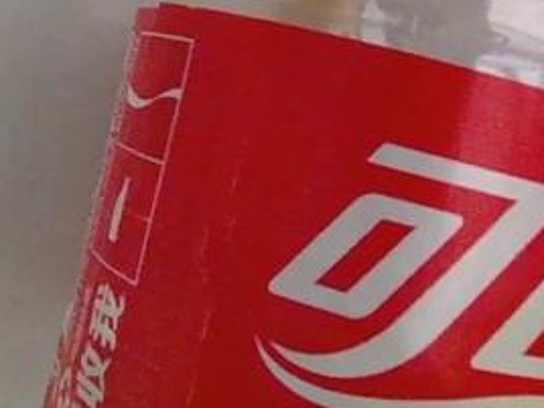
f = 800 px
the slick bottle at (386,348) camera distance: 0.064 meters
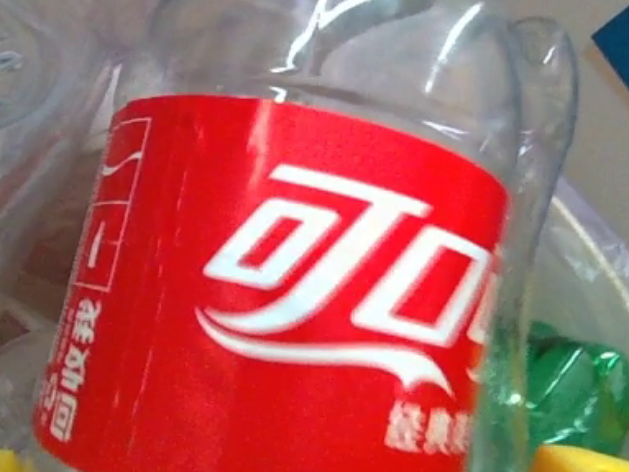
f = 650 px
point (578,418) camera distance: 0.180 meters
